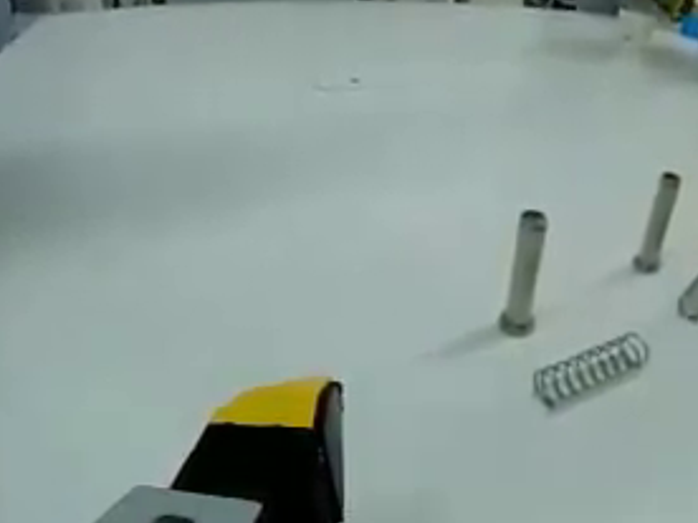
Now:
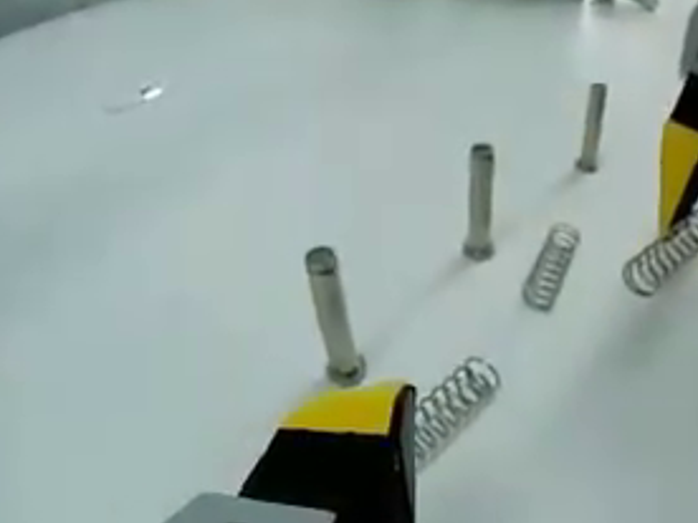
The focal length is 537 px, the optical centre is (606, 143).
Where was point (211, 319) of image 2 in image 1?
[400, 261]
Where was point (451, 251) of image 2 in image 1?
[621, 261]
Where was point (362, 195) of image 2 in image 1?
[551, 204]
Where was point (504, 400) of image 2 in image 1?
[648, 376]
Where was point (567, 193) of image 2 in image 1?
out of view
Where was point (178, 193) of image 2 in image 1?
[381, 164]
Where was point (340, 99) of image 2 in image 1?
[536, 127]
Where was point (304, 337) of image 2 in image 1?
[484, 293]
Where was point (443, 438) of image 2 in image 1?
[587, 391]
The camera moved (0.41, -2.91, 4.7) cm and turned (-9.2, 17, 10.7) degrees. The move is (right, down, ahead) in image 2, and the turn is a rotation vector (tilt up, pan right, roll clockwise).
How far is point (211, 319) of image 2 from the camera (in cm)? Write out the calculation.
Same point in image 1: (400, 261)
Lens distortion: too large to triangulate
Estimated depth ≈ 17.7 cm
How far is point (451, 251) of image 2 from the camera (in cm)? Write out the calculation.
Same point in image 1: (621, 261)
Lens distortion: too large to triangulate
Estimated depth ≈ 25.6 cm
